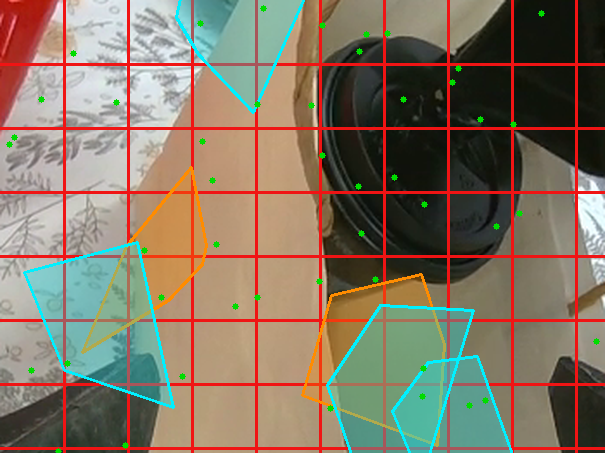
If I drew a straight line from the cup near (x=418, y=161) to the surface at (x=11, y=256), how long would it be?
294 mm
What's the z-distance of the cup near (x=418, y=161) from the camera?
230 mm
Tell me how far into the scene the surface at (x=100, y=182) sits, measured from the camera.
469 mm
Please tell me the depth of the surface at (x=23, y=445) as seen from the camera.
93 mm
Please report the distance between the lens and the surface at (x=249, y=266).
246 mm
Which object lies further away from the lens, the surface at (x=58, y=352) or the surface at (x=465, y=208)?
The surface at (x=58, y=352)
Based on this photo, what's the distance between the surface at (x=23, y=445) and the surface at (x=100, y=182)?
392 mm
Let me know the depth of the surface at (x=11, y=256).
425 mm
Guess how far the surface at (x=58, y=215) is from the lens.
447 mm
